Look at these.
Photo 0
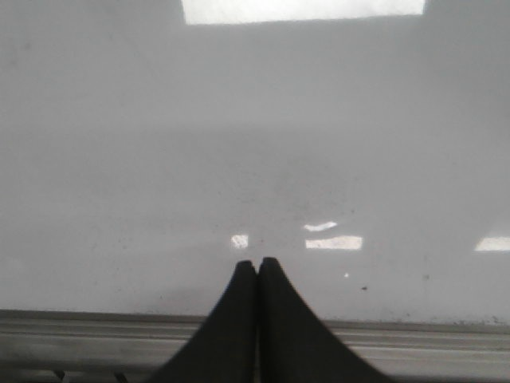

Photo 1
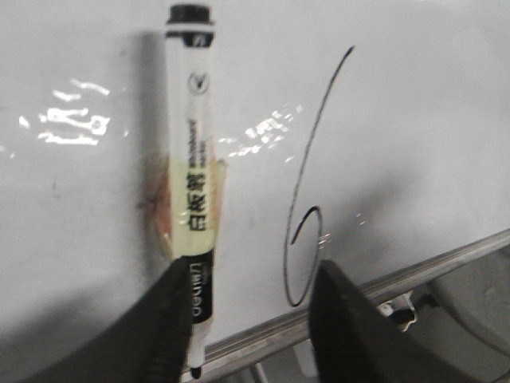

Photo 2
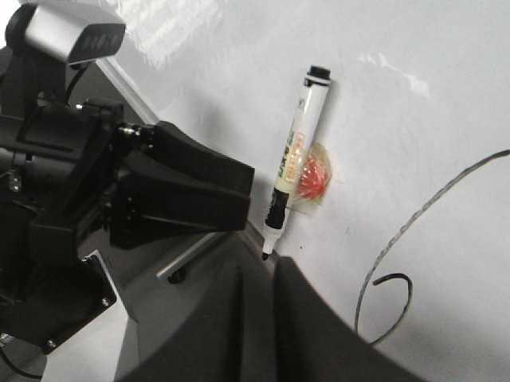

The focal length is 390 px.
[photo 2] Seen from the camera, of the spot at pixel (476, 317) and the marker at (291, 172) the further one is the marker at (291, 172).
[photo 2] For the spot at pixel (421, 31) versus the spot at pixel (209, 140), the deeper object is the spot at pixel (209, 140).
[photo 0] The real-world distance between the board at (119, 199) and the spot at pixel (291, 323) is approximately 4.4 inches.
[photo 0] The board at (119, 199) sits 6.6 inches from the camera.
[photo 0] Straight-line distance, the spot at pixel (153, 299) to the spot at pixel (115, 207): 1.7 inches.
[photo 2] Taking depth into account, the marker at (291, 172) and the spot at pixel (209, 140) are 5.7 inches apart.
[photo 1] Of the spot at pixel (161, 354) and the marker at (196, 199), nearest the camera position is the spot at pixel (161, 354).
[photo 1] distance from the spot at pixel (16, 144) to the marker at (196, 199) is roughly 2.1 inches
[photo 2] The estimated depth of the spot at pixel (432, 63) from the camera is 8.0 inches.
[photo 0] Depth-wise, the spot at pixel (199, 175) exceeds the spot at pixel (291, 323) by 3.5 inches.
